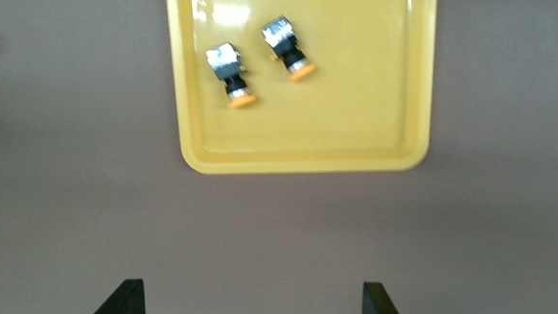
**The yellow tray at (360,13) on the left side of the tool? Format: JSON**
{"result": false}

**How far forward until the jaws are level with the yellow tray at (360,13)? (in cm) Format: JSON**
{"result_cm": 34.0}

